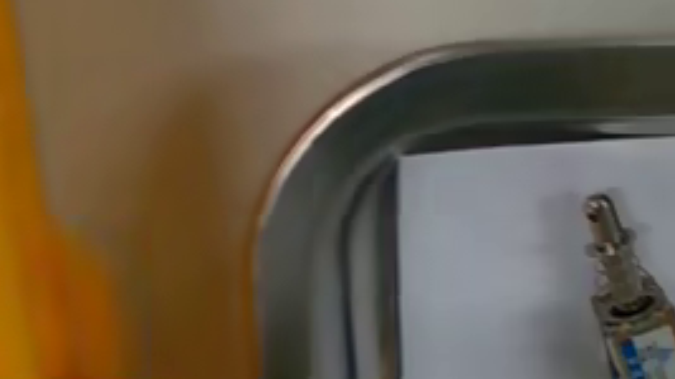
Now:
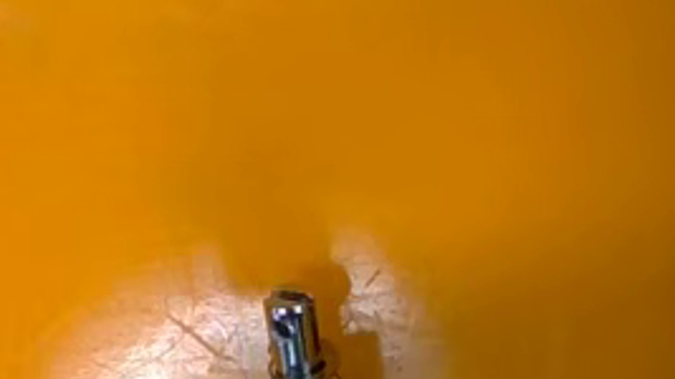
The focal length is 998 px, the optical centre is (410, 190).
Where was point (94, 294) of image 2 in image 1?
out of view
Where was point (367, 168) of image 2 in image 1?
out of view
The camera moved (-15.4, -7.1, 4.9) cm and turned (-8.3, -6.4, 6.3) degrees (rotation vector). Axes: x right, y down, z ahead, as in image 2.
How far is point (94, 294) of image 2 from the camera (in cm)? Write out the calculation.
In image 1: out of view, so can't triangulate
Depth by eye ~ 12.2 cm
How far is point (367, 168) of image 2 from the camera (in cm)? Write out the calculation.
In image 1: out of view, so can't triangulate
Depth by eye ~ 11.4 cm
